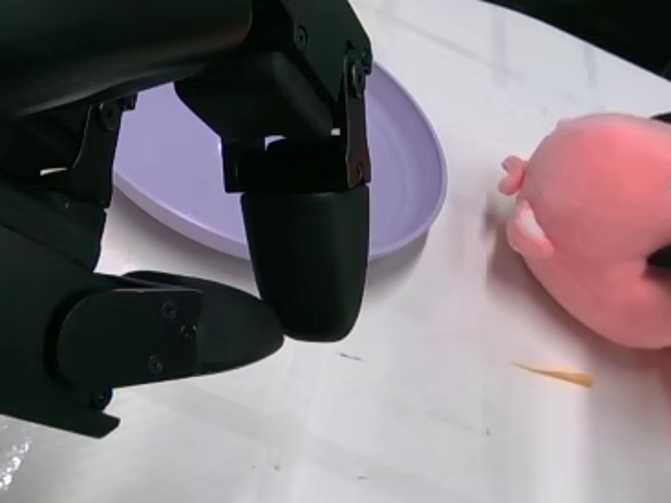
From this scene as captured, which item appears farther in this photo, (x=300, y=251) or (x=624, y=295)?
(x=624, y=295)

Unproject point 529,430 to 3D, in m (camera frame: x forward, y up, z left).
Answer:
(0.330, -0.078, -0.084)

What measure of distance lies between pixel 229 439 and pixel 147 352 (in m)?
0.16

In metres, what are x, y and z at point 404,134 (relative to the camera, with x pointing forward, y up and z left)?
(0.408, 0.066, -0.038)

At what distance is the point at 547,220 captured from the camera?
1.168 feet

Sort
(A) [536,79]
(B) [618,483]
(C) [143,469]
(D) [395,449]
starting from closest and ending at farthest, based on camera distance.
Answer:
1. (C) [143,469]
2. (D) [395,449]
3. (B) [618,483]
4. (A) [536,79]

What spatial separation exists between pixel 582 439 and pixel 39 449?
235 millimetres

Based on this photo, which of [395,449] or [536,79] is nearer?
[395,449]

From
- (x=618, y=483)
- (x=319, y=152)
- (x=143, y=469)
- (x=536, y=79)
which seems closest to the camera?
(x=319, y=152)

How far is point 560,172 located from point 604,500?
0.476ft

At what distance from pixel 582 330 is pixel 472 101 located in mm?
187

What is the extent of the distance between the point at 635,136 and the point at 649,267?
0.06 meters

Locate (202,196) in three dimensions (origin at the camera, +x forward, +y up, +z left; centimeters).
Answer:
(31.7, 2.4, 5.9)

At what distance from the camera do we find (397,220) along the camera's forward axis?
364 mm

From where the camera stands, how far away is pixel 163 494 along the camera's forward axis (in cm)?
23.9

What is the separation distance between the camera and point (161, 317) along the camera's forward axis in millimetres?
114

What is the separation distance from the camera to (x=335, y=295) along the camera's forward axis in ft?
0.48

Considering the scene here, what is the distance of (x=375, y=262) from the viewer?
35.7cm

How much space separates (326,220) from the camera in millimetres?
142

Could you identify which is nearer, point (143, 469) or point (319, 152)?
point (319, 152)

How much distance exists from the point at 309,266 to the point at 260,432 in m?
0.14

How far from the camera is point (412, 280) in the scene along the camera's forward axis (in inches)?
14.19

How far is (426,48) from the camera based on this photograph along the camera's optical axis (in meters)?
0.53
